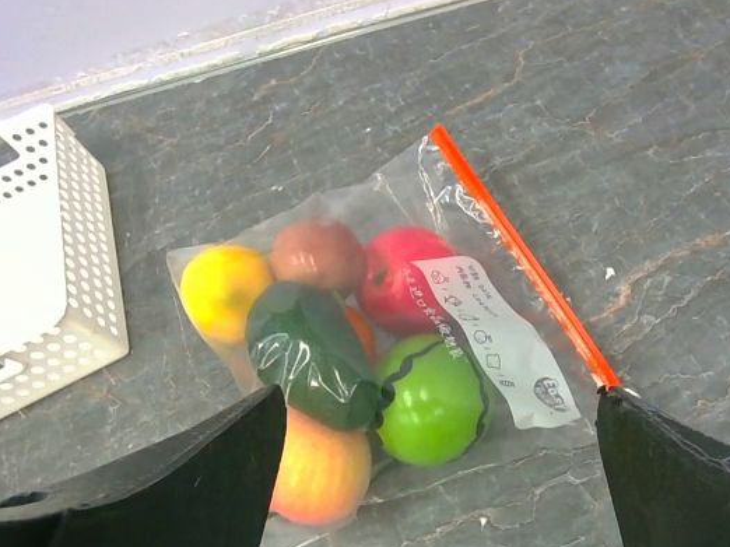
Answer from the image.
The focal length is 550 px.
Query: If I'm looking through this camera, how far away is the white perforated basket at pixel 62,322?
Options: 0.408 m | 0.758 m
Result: 0.408 m
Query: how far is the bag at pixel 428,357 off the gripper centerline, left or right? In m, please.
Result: Left by 0.008 m.
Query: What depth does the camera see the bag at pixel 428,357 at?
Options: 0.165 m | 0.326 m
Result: 0.326 m
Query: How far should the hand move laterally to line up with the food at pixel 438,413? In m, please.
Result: Left by 0.002 m.
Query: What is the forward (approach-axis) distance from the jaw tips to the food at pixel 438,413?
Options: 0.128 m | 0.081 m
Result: 0.081 m
